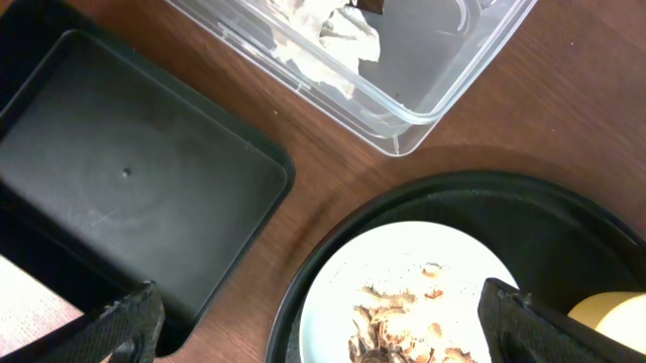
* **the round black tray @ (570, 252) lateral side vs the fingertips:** Right.
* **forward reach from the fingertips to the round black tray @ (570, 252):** 16 cm.
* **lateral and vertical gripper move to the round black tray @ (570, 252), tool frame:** Right: 22 cm, down: 11 cm.
